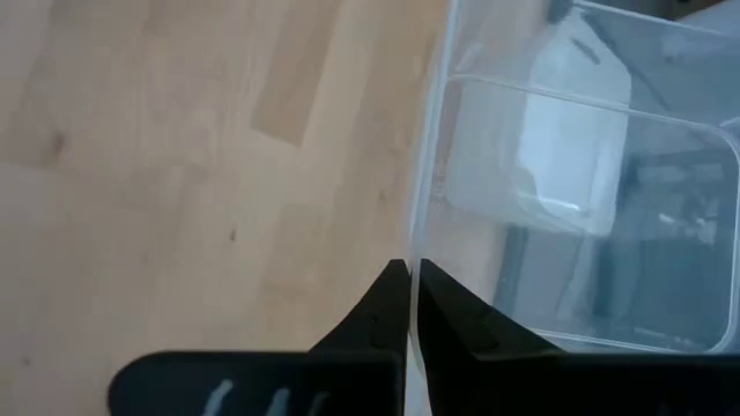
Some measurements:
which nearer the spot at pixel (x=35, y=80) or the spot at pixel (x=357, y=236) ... The spot at pixel (x=35, y=80).
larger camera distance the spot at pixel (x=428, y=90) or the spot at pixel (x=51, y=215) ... The spot at pixel (x=428, y=90).
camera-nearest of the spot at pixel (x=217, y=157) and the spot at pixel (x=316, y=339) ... The spot at pixel (x=217, y=157).
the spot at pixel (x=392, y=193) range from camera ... 395 mm.
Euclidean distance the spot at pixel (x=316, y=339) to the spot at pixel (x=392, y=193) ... 162 mm.
